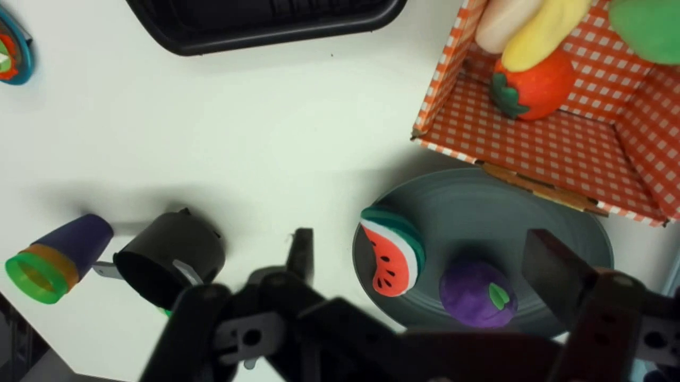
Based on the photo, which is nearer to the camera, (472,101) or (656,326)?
(656,326)

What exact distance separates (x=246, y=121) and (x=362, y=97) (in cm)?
12.9

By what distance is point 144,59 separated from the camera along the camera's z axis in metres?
0.40

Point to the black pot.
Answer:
(191, 239)

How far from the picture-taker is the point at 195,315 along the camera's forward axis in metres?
0.10

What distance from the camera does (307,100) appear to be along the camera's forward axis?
37.7cm

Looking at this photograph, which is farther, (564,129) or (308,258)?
(564,129)

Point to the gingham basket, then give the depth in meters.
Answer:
(521, 137), 0.282 meters

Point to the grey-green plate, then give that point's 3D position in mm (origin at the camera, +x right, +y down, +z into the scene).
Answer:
(467, 212), at (128, 21, 395)

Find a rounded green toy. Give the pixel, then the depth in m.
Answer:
(651,28), 0.221 m

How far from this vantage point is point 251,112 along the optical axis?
0.40 meters

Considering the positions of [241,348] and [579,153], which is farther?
[579,153]

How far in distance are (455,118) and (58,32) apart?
417 millimetres

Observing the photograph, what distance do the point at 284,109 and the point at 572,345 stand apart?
34.5cm

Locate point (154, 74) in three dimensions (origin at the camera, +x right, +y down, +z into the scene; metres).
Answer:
(-0.194, -0.123, 0.406)

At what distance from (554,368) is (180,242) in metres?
0.46

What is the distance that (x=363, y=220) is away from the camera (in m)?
0.37

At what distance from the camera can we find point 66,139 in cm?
49.7

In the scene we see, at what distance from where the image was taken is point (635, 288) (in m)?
0.11

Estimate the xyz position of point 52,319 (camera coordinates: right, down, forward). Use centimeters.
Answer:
(-61.4, 27.2, 83.1)

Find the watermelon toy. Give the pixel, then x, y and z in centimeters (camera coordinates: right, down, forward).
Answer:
(392, 260), at (5.1, 6.7, 38.2)

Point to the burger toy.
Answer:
(7, 59)

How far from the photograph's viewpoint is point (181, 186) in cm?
49.0
